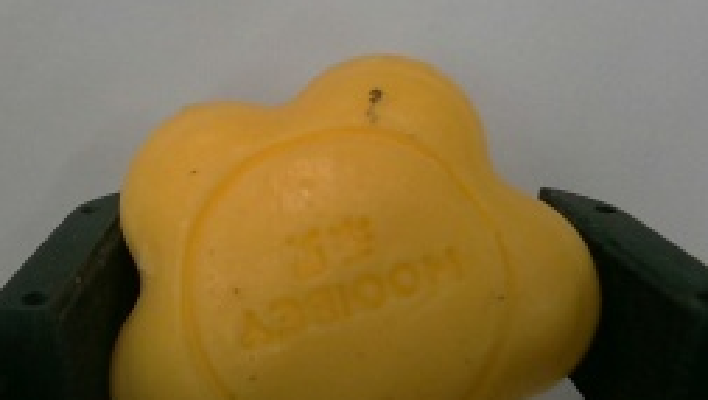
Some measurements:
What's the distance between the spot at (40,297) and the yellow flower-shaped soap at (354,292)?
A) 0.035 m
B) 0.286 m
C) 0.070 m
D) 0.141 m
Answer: A
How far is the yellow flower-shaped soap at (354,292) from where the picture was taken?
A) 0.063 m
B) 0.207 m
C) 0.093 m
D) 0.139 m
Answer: A
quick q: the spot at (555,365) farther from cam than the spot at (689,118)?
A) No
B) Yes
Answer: A
